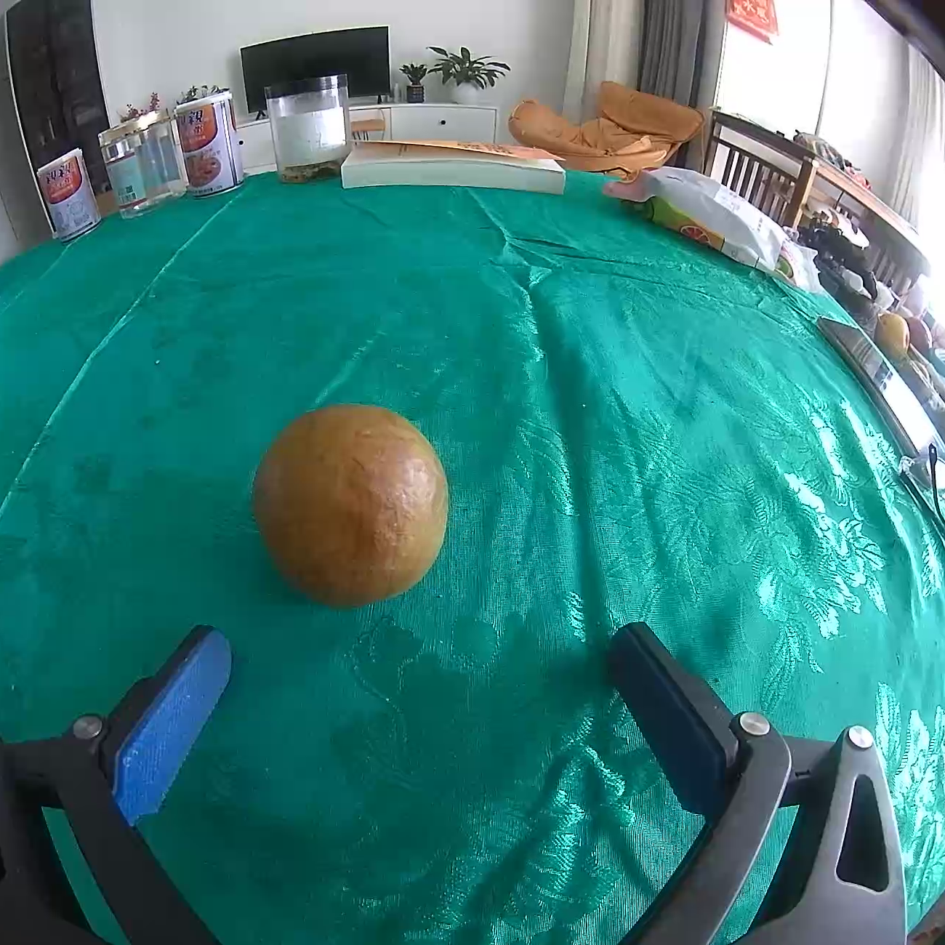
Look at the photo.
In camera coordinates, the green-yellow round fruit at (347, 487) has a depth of 0.090 m.
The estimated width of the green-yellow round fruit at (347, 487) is 0.043 m.
